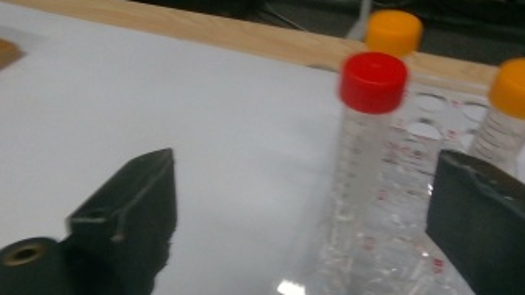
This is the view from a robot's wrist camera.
Determine the physical width of the red cap seen at x=374, y=72. I need it in millimeters.
18 millimeters
How far is the red cap seen at x=374, y=72 from me, looking through this camera? I need it in millimeters.
108 millimeters
